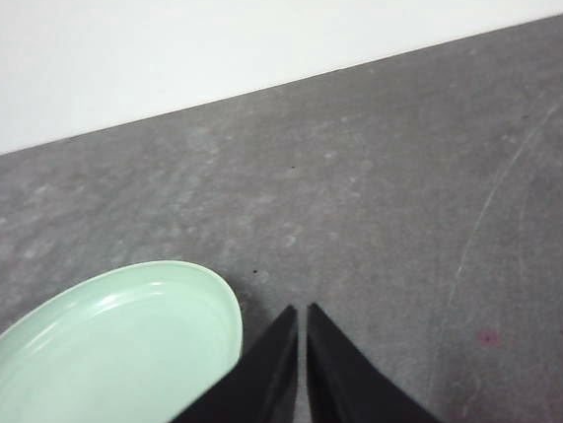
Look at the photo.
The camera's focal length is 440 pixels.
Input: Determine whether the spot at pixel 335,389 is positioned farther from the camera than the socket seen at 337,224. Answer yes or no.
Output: There isn't a socket in this view.
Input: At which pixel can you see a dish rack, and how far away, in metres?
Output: I can't find the dish rack in this picture.
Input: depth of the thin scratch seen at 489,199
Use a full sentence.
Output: From the lens, the thin scratch seen at 489,199 is about 0.328 m away.
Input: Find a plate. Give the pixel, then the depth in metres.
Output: 104,358, 0.306 m
